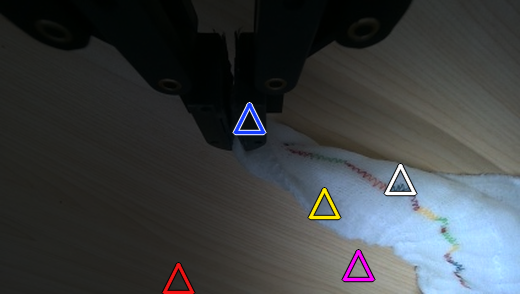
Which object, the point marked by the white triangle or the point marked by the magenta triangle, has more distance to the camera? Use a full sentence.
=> Checking the point marked by the white triangle against the point marked by the magenta triangle, the farther from the camera turns out to be the point marked by the magenta triangle.
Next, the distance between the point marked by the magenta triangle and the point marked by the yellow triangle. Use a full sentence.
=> The point marked by the magenta triangle and the point marked by the yellow triangle sit about 121 mm from each other.
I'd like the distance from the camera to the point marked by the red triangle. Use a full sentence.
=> The camera's distance to the point marked by the red triangle comes out to 223 mm.
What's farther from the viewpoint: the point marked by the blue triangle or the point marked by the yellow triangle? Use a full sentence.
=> Looking at the point marked by the blue triangle and the point marked by the yellow triangle, the one further back is the point marked by the yellow triangle.
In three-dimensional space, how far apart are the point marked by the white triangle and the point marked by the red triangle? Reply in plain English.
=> Straight-line distance, the point marked by the white triangle to the point marked by the red triangle: 194 mm.
